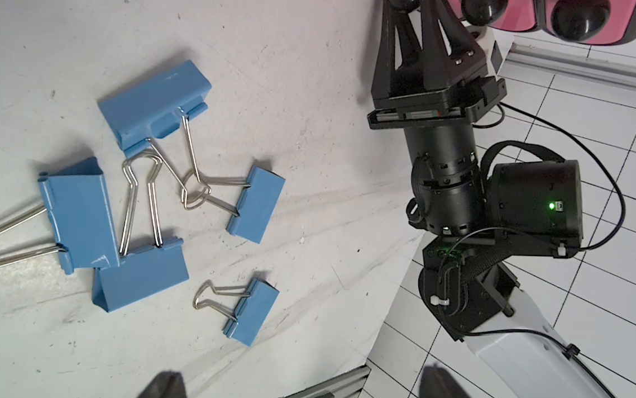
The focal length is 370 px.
**How far does the camera sit from point (507, 221)? Reply in plain English.**
I'd say 0.306 meters.

**How far does the camera sit from point (574, 306)? Reply in plain English.**
I'd say 0.752 meters.

**How far does the camera sit from point (399, 326)? Reply in plain English.**
I'd say 0.863 meters.

